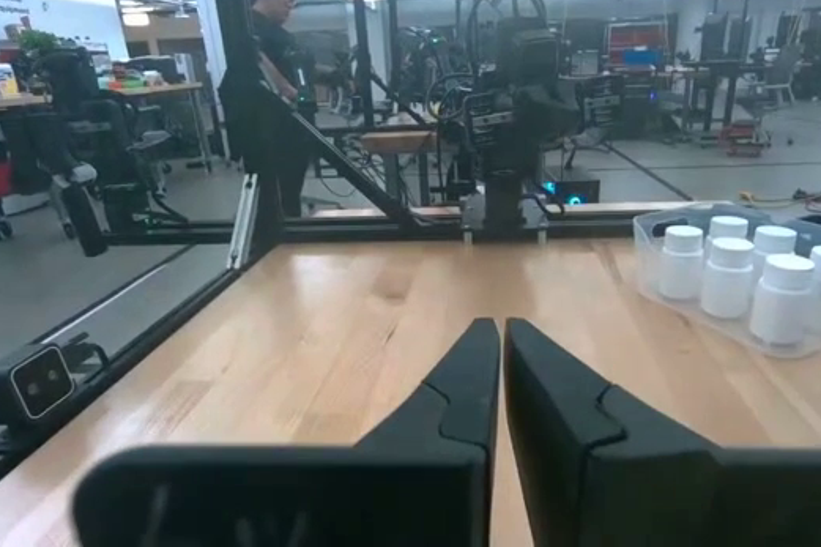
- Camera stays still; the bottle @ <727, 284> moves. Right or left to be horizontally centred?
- left
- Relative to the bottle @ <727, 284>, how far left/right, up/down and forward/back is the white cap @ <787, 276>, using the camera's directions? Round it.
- right: 2 cm / up: 1 cm / back: 5 cm
